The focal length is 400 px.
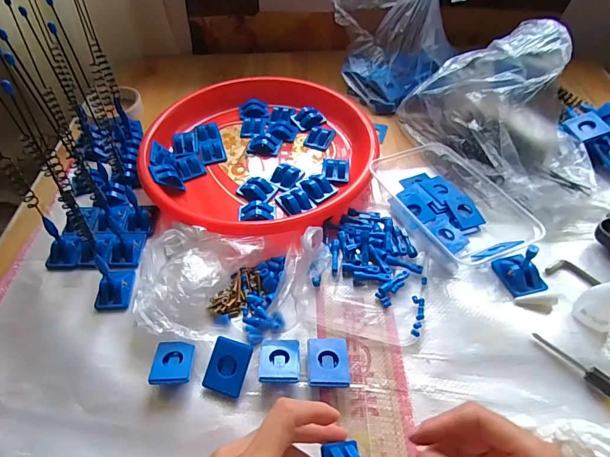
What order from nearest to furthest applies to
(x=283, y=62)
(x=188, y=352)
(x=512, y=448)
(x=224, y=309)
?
(x=512, y=448)
(x=188, y=352)
(x=224, y=309)
(x=283, y=62)

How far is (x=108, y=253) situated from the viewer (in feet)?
1.361

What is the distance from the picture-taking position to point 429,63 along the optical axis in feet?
1.882

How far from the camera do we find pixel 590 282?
41.6 centimetres

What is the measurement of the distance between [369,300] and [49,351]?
1.014 feet

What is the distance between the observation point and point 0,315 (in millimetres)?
375

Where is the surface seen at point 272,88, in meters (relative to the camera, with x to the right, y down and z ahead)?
(-0.051, -0.212, 0.598)

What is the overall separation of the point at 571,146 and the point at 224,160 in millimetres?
425

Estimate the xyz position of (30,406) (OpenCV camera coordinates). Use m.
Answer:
(-0.234, 0.152, 0.319)

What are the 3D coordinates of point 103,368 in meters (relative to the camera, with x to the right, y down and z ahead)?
(-0.183, 0.127, 0.345)

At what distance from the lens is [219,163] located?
52.7 centimetres

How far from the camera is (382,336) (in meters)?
0.371

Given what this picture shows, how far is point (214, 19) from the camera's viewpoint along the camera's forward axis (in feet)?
2.374

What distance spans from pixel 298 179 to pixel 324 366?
247 millimetres

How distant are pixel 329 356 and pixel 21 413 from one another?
0.265 m

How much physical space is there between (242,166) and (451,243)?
272 millimetres

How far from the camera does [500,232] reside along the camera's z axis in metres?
0.455

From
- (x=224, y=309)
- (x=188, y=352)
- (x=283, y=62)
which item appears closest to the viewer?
(x=188, y=352)

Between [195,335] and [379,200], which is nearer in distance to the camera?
[195,335]

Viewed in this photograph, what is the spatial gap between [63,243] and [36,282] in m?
0.050

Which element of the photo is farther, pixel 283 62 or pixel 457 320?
pixel 283 62

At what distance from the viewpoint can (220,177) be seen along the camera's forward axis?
1.666ft

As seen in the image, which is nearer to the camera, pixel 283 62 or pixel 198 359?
pixel 198 359
